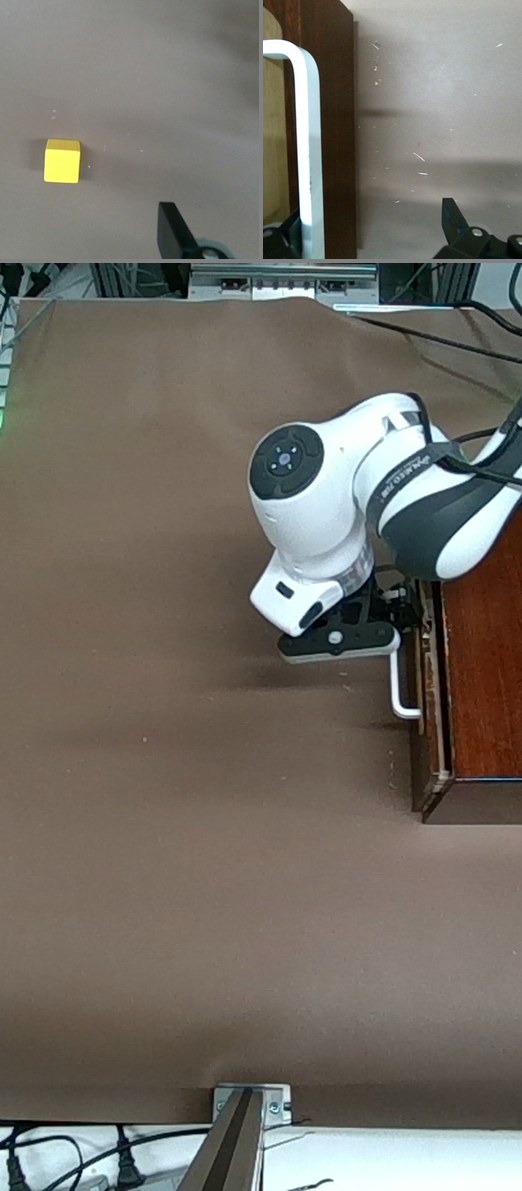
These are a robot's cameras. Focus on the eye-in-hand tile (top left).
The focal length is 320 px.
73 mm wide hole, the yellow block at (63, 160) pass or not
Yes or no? Yes.
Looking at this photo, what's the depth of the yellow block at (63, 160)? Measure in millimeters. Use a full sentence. The camera sees the yellow block at (63, 160) at a depth of 457 mm.
